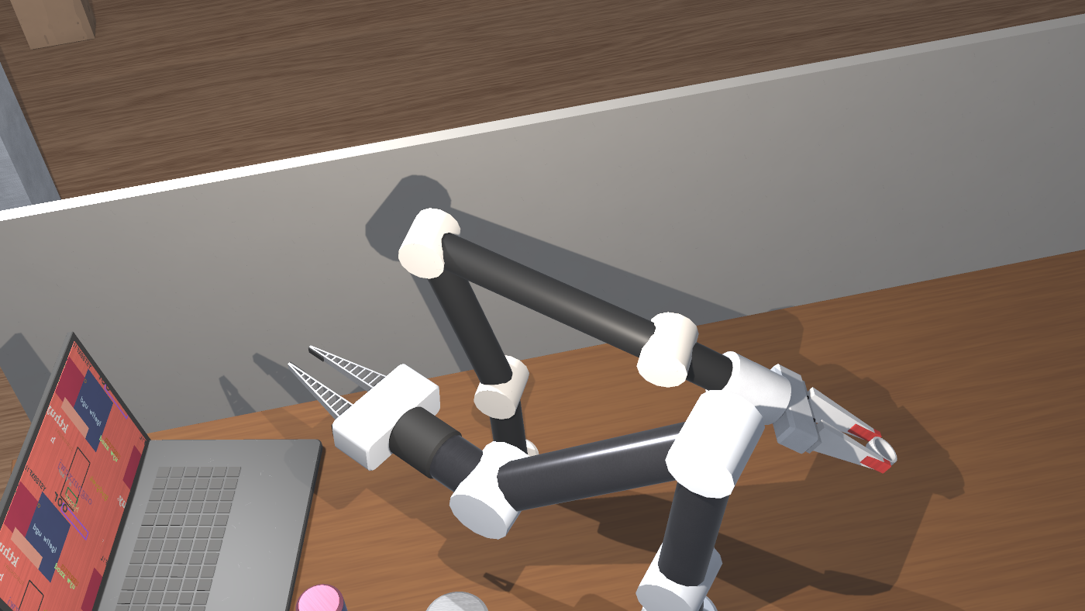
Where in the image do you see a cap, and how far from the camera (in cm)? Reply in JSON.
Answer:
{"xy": [882, 449], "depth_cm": 154.2}

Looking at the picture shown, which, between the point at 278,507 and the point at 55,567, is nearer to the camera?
the point at 55,567

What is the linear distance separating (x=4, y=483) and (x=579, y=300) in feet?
5.410

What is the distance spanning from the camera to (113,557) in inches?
67.08

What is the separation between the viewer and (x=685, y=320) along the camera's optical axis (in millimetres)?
1399

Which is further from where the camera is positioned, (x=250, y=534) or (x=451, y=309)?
(x=250, y=534)

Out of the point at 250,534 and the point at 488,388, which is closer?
the point at 488,388

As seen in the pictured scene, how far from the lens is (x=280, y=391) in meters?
2.046

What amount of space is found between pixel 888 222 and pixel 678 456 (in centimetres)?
90.6

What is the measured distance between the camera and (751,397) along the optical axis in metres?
1.418

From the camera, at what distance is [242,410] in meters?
2.060

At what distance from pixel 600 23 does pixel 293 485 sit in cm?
206.0

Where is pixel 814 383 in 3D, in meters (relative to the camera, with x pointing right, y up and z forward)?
(0.366, -0.105, 1.828)

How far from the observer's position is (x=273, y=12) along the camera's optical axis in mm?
3672

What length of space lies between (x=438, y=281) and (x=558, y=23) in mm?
2159

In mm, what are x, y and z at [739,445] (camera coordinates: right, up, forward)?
(183, -130, 1264)

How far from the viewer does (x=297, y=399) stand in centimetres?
206.6

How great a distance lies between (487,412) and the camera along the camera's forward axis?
1636mm
